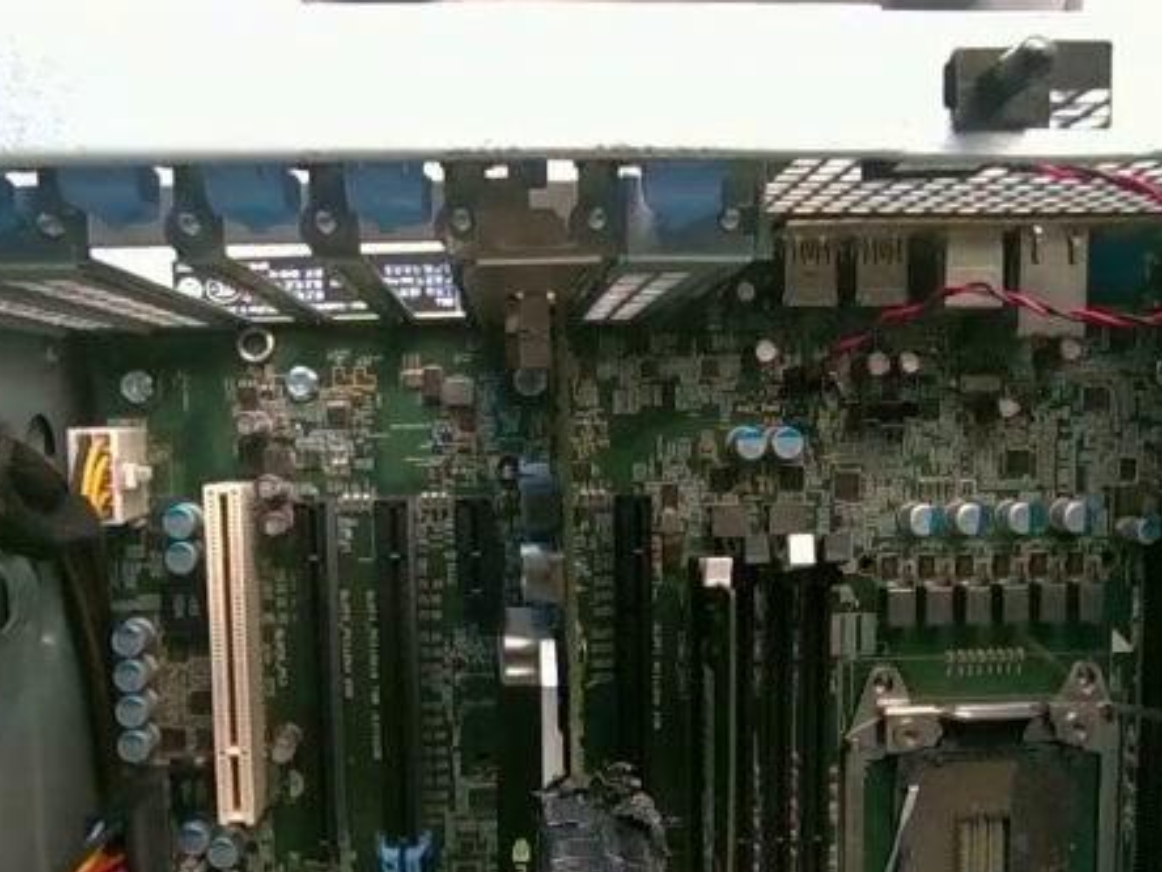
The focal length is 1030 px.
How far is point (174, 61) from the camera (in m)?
0.114
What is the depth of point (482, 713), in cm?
27.6
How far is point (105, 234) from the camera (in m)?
0.157
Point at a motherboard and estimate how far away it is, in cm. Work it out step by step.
Position in the image: (783, 561)
Opposite edges: (113, 568), (1146, 617)
Apparent size = √((1146 − 113)² + (617 − 568)²) = 1034 px
True size ≈ 27.8 cm
Distance = focal length × true size ÷ apparent size = 1030 × 27.8 ÷ 1034 = 27.7 cm
